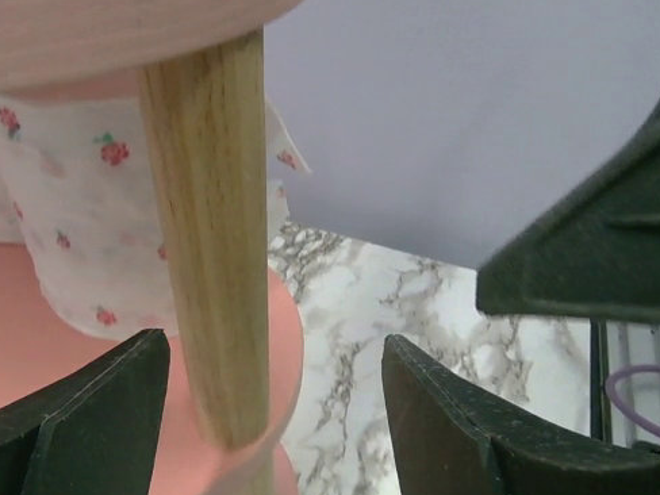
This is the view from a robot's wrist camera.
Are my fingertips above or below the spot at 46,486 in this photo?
In the photo, the fingertips are above the spot at 46,486.
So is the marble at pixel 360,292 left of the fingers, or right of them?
Right for the marble at pixel 360,292.
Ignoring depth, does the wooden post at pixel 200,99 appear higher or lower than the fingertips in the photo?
In the photo, the wooden post at pixel 200,99 appears higher than the fingertips.
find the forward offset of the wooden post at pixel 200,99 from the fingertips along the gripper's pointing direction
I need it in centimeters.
Close to 2.1 centimetres.
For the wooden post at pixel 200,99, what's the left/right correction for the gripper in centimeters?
1.3 centimetres to the left, more or less.
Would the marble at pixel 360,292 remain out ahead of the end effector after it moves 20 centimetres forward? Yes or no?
yes
